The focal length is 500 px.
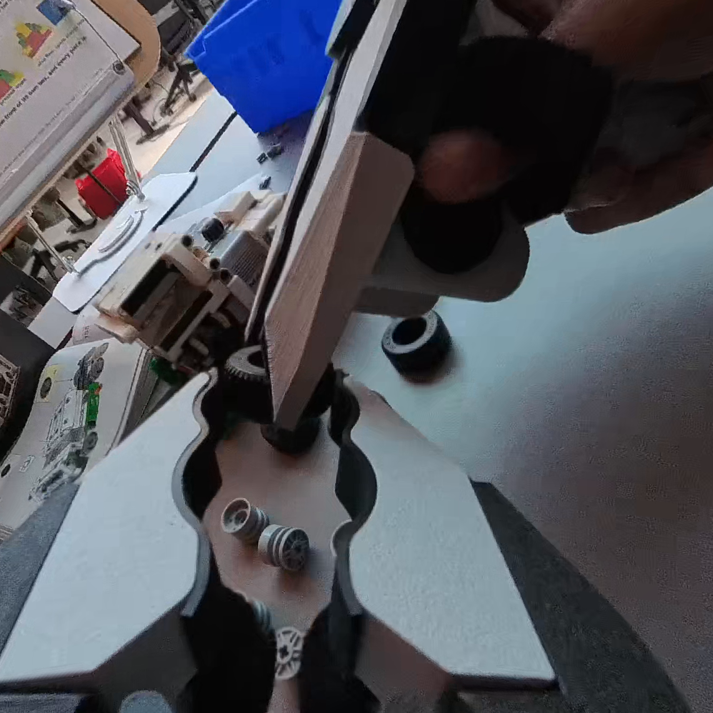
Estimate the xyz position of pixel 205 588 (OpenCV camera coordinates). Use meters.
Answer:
(-0.022, 0.034, 0.067)

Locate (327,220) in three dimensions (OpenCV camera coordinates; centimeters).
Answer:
(-0.8, -2.8, 11.3)

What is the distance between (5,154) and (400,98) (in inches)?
21.00

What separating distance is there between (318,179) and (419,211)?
25 mm

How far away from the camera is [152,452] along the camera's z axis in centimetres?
9.5

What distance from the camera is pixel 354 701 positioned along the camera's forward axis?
154mm

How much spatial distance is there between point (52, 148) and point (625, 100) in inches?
20.19

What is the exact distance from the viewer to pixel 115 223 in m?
0.682

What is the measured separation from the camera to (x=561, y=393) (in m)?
0.204

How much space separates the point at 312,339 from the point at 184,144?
2.464 feet

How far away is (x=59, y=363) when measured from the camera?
436 millimetres

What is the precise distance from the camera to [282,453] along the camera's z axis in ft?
0.831

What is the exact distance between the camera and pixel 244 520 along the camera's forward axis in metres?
0.227

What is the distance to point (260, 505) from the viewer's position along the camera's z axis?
0.237 meters

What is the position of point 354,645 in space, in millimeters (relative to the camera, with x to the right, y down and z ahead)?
(-1, 42, 68)

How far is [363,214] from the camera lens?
0.368 ft
